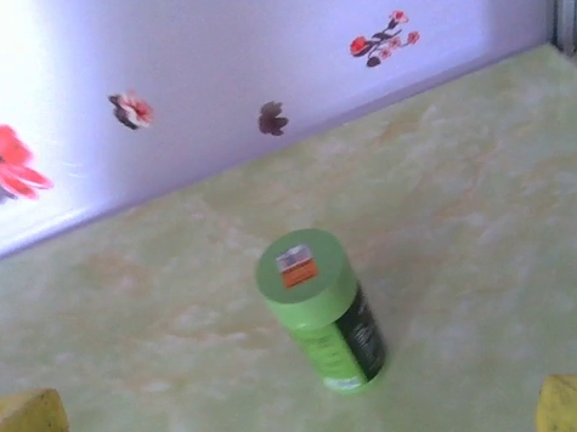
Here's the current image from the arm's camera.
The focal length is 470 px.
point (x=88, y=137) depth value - 0.497 meters
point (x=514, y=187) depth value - 0.364 meters
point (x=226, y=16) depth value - 0.437 meters
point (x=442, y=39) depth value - 0.482 meters
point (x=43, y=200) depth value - 0.538 meters
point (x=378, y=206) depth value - 0.403 meters
